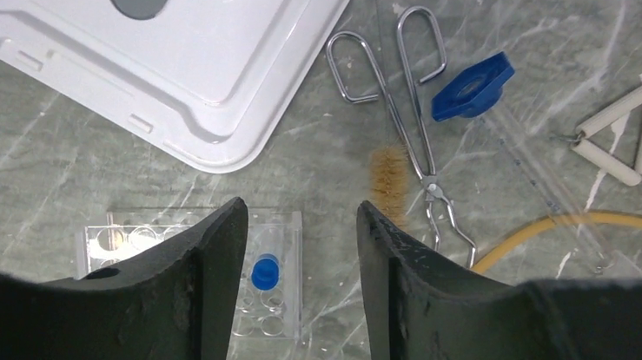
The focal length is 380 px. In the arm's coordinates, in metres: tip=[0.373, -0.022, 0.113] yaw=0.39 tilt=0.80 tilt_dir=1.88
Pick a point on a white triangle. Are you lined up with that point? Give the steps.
White triangle: pixel (623, 139)
Going straight down, the gripper lands at: (295, 174)
Error right in the image ≈ 0.237 m
Error up in the image ≈ 0.027 m
Image right, in the arm's axes = (cos(yaw), sin(yaw)) = (cos(0.39), sin(0.39)) = (0.925, 0.380)
Image up, in the arm's axes = (-sin(yaw), cos(yaw)) = (-0.380, 0.925)
Move = error right * image right + error up * image up = 0.237 * (0.925, 0.380) + 0.027 * (-0.380, 0.925) = (0.209, 0.115) m
New position = tip + move = (0.373, -0.022) + (0.209, 0.115) = (0.582, 0.093) m
Length of the move = sqrt(0.209^2 + 0.115^2) = 0.239 m
Lined up (within 0.02 m)? 0.239 >= 0.02, so no
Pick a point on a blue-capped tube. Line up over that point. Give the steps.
Blue-capped tube: pixel (264, 271)
Going straight down, the gripper lands at: (295, 174)
Error right in the image ≈ -0.016 m
Error up in the image ≈ -0.036 m
Image right, in the arm's axes = (cos(yaw), sin(yaw)) = (cos(0.39), sin(0.39)) = (0.925, 0.380)
Image up, in the arm's axes = (-sin(yaw), cos(yaw)) = (-0.380, 0.925)
Move = error right * image right + error up * image up = -0.016 * (0.925, 0.380) + (-0.036) * (-0.380, 0.925) = (-0.001, -0.039) m
New position = tip + move = (0.373, -0.022) + (-0.001, -0.039) = (0.372, -0.061) m
Length of the move = sqrt((-0.001)^2 + (-0.039)^2) = 0.039 m
Lined up before the move (within 0.02 m)? 0.039 >= 0.02, so no
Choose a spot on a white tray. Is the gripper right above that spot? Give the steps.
White tray: pixel (167, 48)
Going straight down, the gripper lands at: (295, 174)
Error right in the image ≈ -0.079 m
Error up in the image ≈ 0.079 m
Image right, in the arm's axes = (cos(yaw), sin(yaw)) = (cos(0.39), sin(0.39)) = (0.925, 0.380)
Image up, in the arm's axes = (-sin(yaw), cos(yaw)) = (-0.380, 0.925)
Move = error right * image right + error up * image up = -0.079 * (0.925, 0.380) + 0.079 * (-0.380, 0.925) = (-0.103, 0.043) m
New position = tip + move = (0.373, -0.022) + (-0.103, 0.043) = (0.270, 0.021) m
Length of the move = sqrt((-0.103)^2 + 0.043^2) = 0.112 m
Lined up (within 0.02 m)? 0.112 >= 0.02, so no
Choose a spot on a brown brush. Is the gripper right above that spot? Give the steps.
Brown brush: pixel (389, 182)
Going straight down, the gripper lands at: (295, 174)
Error right in the image ≈ 0.060 m
Error up in the image ≈ -0.003 m
Image right, in the arm's axes = (cos(yaw), sin(yaw)) = (cos(0.39), sin(0.39)) = (0.925, 0.380)
Image up, in the arm's axes = (-sin(yaw), cos(yaw)) = (-0.380, 0.925)
Move = error right * image right + error up * image up = 0.060 * (0.925, 0.380) + (-0.003) * (-0.380, 0.925) = (0.057, 0.020) m
New position = tip + move = (0.373, -0.022) + (0.057, 0.020) = (0.430, -0.002) m
Length of the move = sqrt(0.057^2 + 0.020^2) = 0.060 m
Lined up (within 0.02 m)? 0.060 >= 0.02, so no
